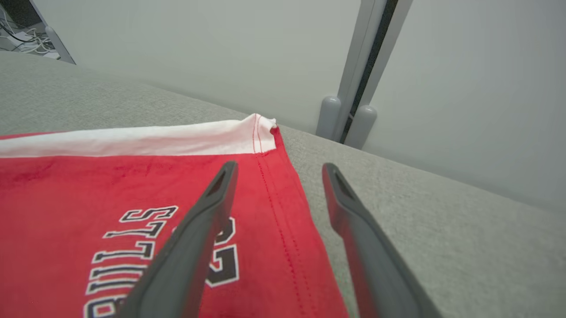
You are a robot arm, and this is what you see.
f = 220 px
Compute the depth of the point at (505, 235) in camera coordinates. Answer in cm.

Approx. 13.3 cm.

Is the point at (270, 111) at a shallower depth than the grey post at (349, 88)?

No.

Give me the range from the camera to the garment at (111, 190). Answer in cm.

Approx. 11.9 cm.

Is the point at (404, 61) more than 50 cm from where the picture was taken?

No.

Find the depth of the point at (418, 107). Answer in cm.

Approx. 37.1 cm.

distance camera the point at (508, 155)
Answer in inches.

Approx. 14.0 in.

